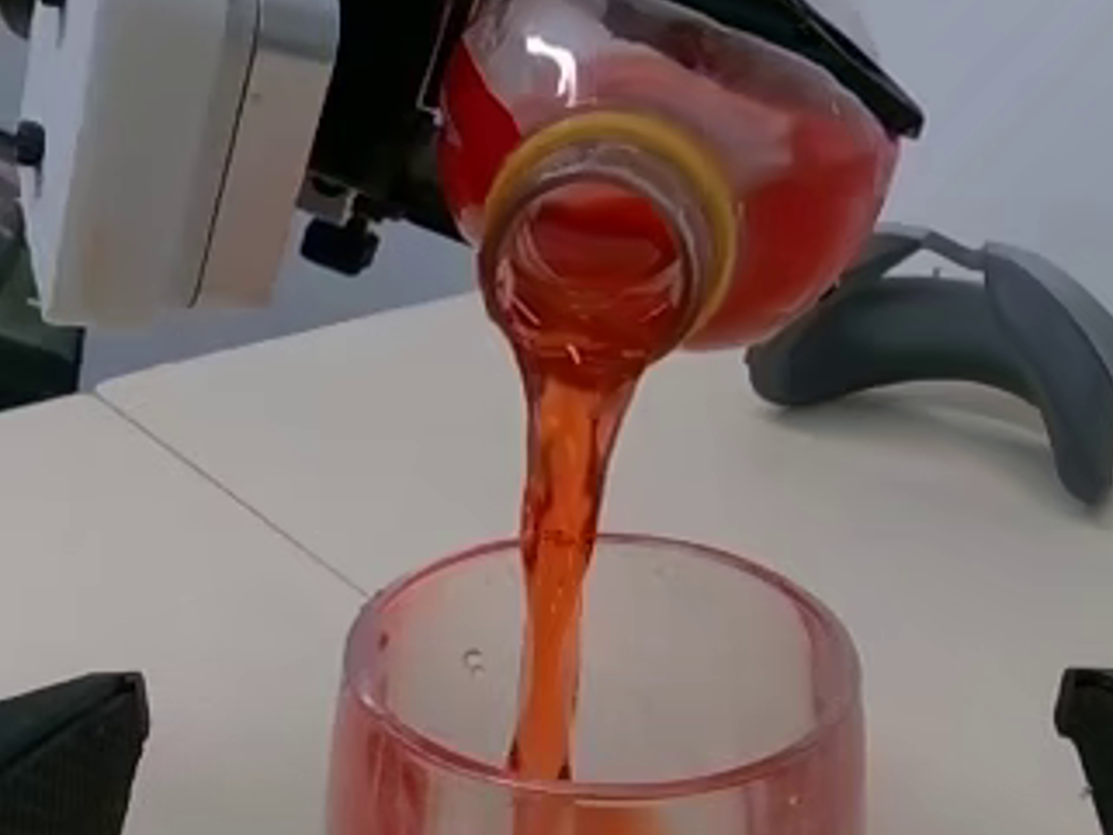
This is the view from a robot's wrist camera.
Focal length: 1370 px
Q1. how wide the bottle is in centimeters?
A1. approx. 6.2 cm

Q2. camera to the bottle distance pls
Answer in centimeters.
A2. approx. 16.7 cm

